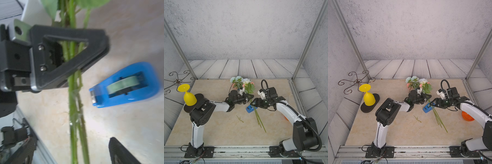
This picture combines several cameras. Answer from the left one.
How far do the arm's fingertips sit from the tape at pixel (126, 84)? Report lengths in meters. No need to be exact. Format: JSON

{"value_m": 0.11}

